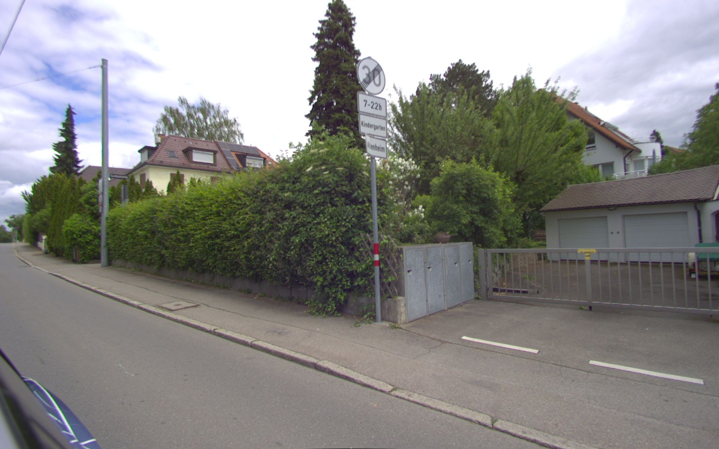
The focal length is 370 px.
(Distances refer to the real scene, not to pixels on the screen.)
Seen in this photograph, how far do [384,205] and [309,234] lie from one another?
1591mm

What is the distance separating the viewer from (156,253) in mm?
12176

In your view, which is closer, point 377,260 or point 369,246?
point 377,260

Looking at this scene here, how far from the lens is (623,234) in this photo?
16.2m

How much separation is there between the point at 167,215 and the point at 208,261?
285 centimetres

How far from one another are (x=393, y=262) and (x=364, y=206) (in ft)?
4.26

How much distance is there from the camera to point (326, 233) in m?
6.38

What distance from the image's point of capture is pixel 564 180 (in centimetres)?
1356

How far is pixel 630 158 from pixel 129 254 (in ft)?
106

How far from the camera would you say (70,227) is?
19.5m

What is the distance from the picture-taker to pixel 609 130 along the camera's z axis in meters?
28.8

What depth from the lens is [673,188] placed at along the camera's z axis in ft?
51.0

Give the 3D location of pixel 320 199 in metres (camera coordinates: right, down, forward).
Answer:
(-0.60, -0.43, 6.79)

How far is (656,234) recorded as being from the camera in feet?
50.6

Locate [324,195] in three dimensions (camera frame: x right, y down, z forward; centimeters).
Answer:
(-53, -48, 672)

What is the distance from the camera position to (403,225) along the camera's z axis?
880 cm

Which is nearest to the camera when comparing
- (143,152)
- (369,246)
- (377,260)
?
(377,260)

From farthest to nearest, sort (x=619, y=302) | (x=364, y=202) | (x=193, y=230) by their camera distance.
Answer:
(x=193, y=230) > (x=619, y=302) > (x=364, y=202)

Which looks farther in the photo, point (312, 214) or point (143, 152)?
point (143, 152)

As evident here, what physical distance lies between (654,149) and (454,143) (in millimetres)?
19173

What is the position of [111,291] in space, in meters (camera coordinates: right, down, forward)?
(-6.61, 1.80, 10.16)

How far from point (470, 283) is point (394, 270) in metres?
2.83
